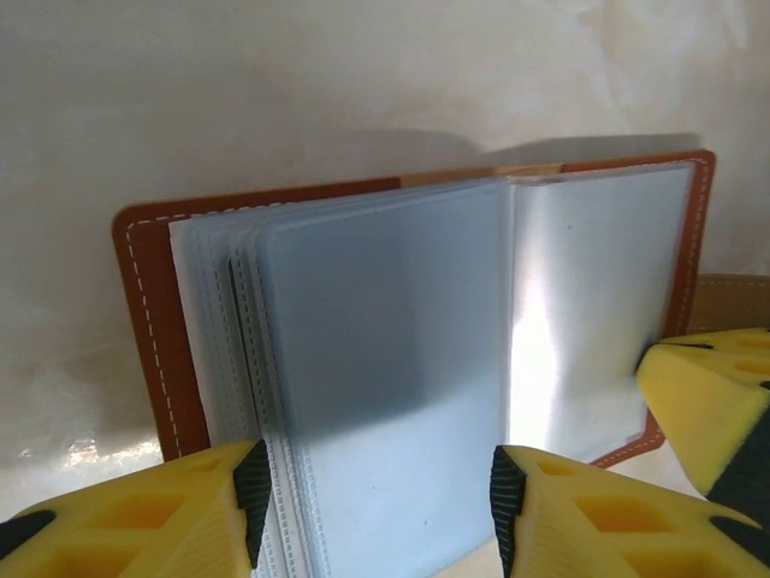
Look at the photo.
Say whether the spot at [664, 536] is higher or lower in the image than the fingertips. lower
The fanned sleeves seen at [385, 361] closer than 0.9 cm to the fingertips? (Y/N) N
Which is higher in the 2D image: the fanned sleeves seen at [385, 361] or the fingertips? the fanned sleeves seen at [385, 361]
